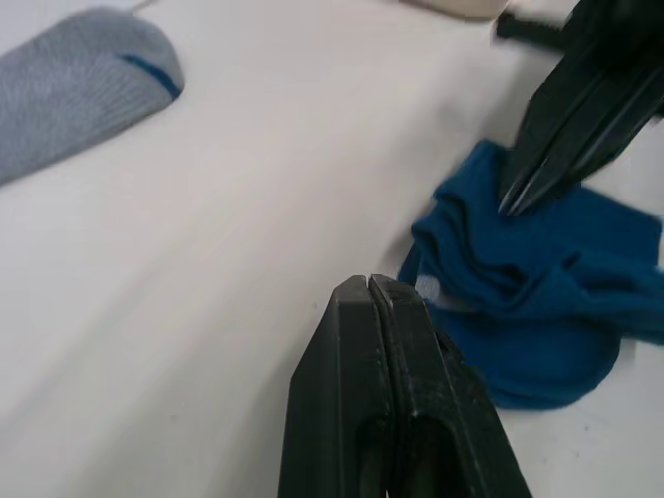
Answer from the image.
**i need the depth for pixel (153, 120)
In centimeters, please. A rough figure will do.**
22 centimeters

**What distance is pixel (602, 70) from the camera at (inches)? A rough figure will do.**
5 inches

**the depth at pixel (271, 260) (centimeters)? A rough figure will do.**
18 centimeters

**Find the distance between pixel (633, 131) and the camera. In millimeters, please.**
121 millimeters

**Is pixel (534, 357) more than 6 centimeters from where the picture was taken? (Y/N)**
Y

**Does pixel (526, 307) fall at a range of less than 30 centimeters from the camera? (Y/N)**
Y

